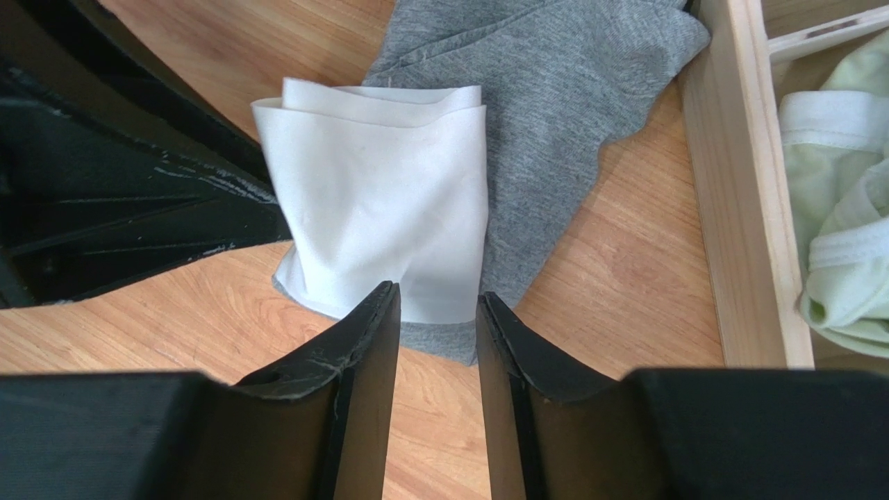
(1) How far must you still advance to be level with the partitioned wooden tray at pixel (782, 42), in inches? Reply in plain English.
Solution: The along-axis distance from the fingertips to the partitioned wooden tray works out to 0.9 inches.
(2) From the wrist camera, does the partitioned wooden tray show up left or right of the gripper? Reply in plain English.
Solution: Horizontally, the partitioned wooden tray is offset from the gripper to the right.
(3) Relative to where the hand is now, is the grey knit left or right? Reply in plain English.
Solution: With the gripper as reference, the grey knit sits to the right.
(4) How far must I push the gripper forward so the fingertips line up with the grey knit, in inches? Reply in plain English.
Solution: The forward offset of the grey knit from the gripper's fingertips along the tool axis is 2.2 inches.
